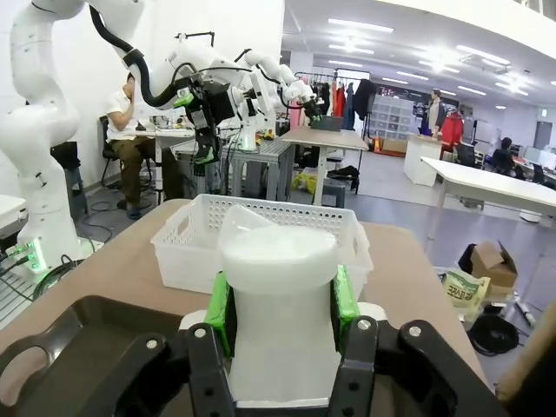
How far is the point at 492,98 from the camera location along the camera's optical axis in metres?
4.977

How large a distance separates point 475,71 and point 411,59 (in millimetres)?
1362

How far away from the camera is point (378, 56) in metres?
5.225

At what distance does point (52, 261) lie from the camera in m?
0.600

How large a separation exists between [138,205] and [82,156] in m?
1.160

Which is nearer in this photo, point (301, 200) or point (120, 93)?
point (120, 93)

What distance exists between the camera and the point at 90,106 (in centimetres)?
293.6

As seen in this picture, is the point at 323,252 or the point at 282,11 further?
the point at 282,11

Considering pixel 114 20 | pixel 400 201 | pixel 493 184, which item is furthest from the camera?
pixel 400 201

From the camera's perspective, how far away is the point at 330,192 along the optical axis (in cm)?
281.0

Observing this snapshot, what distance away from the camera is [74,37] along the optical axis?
2321mm

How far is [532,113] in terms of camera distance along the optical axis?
4.648m

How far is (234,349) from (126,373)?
49 mm

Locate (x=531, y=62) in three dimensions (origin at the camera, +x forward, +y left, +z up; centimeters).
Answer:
(351.2, -418.2, 255.5)

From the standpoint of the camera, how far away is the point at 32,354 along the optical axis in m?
0.240

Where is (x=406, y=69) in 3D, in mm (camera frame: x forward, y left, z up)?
(5210, -2426, 2804)

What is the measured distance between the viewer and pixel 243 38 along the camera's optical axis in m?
3.616

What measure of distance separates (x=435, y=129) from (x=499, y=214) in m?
2.052

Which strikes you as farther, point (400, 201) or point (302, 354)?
point (400, 201)

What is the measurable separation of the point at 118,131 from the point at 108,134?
0.107 m

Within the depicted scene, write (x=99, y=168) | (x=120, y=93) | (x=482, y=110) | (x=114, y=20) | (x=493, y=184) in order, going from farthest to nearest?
(x=482, y=110) > (x=99, y=168) > (x=120, y=93) > (x=493, y=184) > (x=114, y=20)

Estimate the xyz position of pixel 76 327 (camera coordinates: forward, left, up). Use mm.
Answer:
(303, 239, -131)

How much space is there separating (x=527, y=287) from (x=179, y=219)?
7.999 ft
